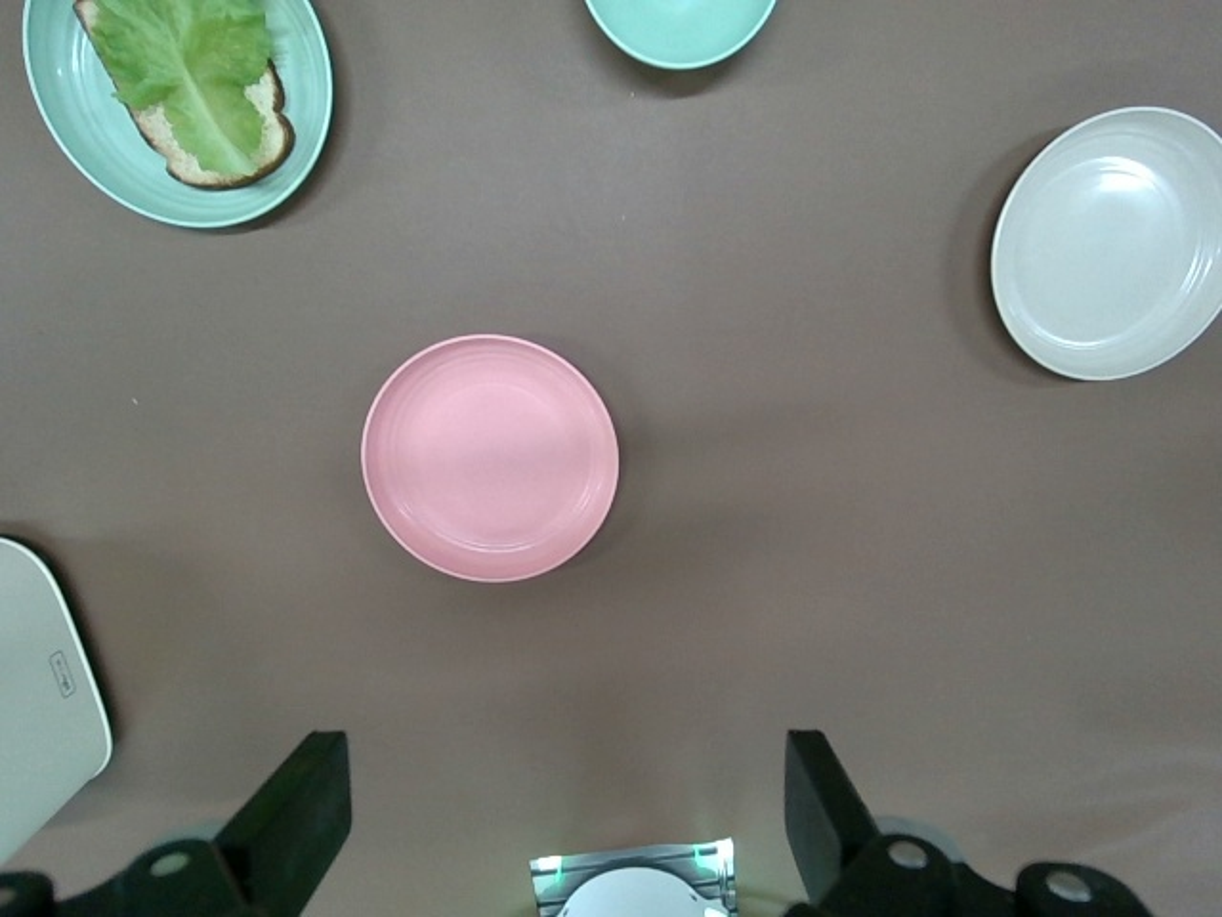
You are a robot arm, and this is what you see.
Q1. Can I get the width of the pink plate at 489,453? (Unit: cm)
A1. 19.7

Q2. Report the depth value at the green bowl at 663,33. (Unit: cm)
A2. 50.3

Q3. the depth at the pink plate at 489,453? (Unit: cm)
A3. 59.6

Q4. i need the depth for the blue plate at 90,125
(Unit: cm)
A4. 51.3

